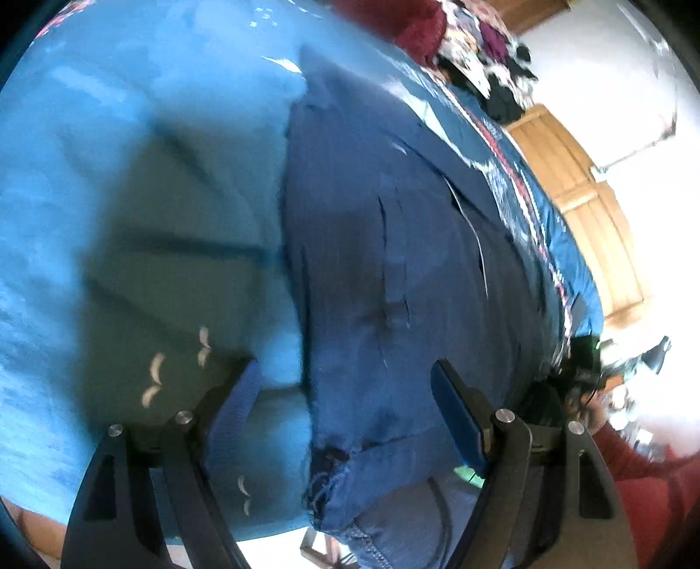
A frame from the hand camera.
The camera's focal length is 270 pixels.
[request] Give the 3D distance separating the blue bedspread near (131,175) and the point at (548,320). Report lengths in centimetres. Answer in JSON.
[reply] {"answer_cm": 72.6}
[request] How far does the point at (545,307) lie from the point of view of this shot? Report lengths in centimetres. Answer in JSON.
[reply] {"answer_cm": 51.1}
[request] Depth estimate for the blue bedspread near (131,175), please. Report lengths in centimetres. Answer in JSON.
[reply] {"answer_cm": 10.8}
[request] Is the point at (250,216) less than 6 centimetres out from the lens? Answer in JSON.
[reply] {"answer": false}
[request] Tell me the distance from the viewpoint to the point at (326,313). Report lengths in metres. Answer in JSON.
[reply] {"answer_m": 0.152}
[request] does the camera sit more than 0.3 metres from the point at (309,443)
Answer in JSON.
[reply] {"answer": false}
